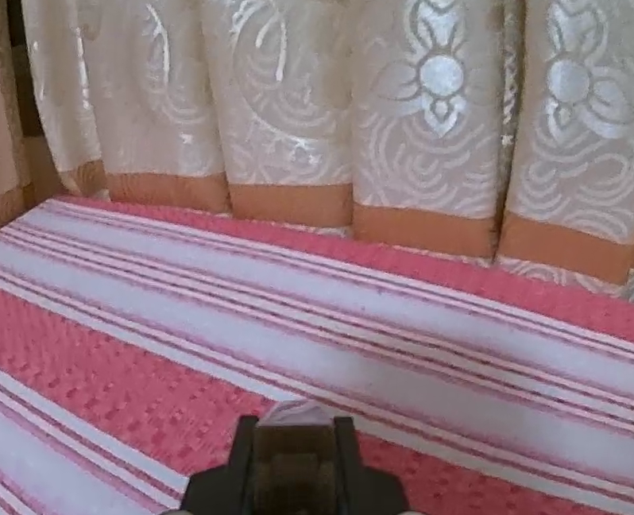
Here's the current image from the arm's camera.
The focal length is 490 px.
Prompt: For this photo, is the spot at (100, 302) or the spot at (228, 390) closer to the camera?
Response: Pretty sure it's the spot at (228, 390).

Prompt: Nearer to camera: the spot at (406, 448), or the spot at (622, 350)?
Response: The spot at (406, 448), it seems.

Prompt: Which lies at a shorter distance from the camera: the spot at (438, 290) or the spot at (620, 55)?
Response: It's the spot at (620, 55).

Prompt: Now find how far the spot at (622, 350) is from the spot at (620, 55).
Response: It's about 16 cm.

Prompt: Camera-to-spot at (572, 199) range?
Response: Close to 25 cm.

